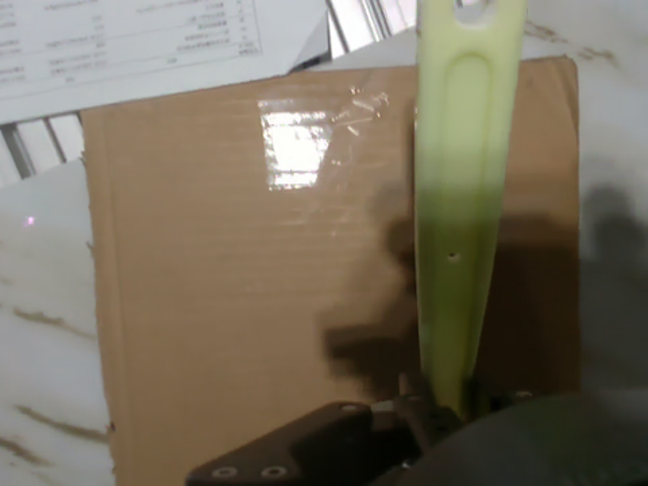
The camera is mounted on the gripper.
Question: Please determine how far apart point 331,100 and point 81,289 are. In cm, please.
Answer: About 18.9cm.

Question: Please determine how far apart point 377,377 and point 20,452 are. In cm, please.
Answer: About 22.5cm.

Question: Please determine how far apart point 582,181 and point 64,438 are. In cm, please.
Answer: About 35.4cm.

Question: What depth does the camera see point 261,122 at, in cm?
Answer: About 36.4cm.

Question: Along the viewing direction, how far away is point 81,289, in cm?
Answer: About 37.6cm.

